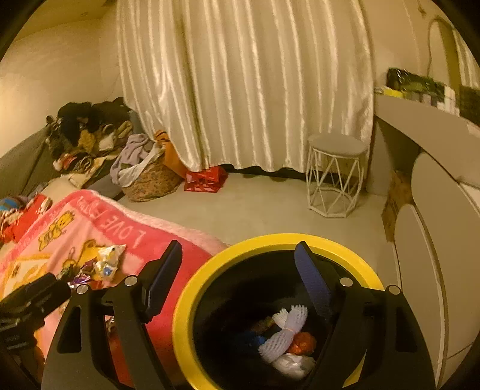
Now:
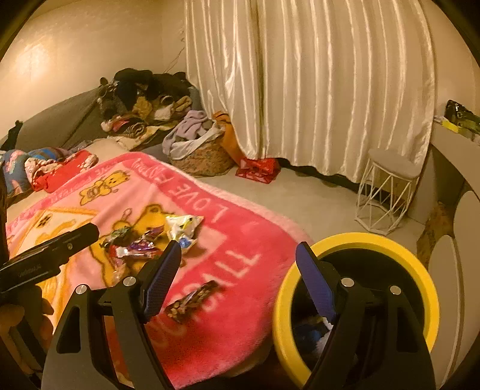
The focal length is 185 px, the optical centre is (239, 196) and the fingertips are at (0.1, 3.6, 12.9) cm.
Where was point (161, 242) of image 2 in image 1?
[96, 273]
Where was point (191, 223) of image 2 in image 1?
[115, 252]
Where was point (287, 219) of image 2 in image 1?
[200, 233]
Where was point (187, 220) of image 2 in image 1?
[110, 251]
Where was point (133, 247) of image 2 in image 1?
[76, 281]
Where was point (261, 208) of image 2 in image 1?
[175, 226]
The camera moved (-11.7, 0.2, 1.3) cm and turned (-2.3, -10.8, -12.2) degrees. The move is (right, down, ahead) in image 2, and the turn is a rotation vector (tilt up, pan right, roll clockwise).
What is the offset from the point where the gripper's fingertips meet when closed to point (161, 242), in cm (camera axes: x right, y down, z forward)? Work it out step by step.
Same point in image 1: (96, 273)
Lens distortion: too large to triangulate
Depth ~ 30.7 cm
Right of the camera ~ -14.0 cm
Down from the camera ~ 8.3 cm
Offset = (right, down, depth) - fingertips = (-14.0, 8.3, 30.7) - (0.1, 3.6, 12.9) = (-14.1, 4.7, 17.8) cm
Between the fingers? no
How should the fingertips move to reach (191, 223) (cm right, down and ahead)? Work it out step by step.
Same point in image 1: (115, 252)
Lens distortion: too large to triangulate
Depth ~ 32.4 cm
Right of the camera ~ -8.6 cm
Down from the camera ~ 4.8 cm
Offset = (right, down, depth) - fingertips = (-8.6, 4.8, 32.4) - (0.1, 3.6, 12.9) = (-8.7, 1.2, 19.5) cm
Between the fingers? no
